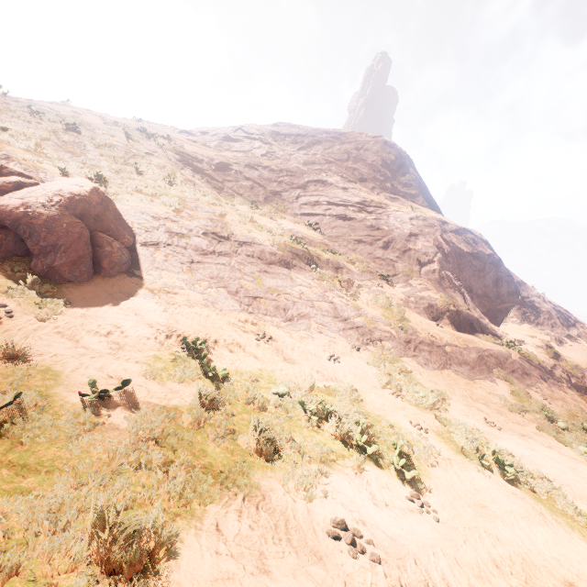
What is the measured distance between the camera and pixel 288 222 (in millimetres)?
21031

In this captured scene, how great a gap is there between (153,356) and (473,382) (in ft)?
43.7

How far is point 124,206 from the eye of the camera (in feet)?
41.8

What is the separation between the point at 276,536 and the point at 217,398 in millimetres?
3285

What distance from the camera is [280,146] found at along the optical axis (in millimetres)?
35250

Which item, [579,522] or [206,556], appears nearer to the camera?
[206,556]

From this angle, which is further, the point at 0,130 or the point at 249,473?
the point at 0,130

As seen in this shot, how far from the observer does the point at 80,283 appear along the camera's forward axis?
8.88 meters

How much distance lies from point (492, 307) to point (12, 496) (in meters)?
30.2

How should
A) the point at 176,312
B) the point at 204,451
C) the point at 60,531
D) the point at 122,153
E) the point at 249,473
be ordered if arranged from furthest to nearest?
the point at 122,153
the point at 176,312
the point at 204,451
the point at 249,473
the point at 60,531

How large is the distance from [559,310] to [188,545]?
37.1 m

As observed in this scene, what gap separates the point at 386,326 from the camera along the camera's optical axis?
13.9 m

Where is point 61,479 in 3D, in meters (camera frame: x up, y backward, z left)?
(-2.08, -3.29, 2.60)

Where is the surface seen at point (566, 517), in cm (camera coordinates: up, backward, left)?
(-484, -634, -589)

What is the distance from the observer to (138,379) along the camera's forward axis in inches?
248

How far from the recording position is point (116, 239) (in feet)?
34.9

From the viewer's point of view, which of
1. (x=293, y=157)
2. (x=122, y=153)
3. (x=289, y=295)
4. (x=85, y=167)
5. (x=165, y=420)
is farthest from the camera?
(x=293, y=157)

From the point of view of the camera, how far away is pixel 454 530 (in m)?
5.02

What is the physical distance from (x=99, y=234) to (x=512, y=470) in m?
13.6

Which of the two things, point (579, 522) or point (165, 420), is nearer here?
point (165, 420)

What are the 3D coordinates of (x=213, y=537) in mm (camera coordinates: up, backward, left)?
(-2775, -3332, 911)

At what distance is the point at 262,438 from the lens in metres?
5.43

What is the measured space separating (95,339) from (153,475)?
14.7 feet
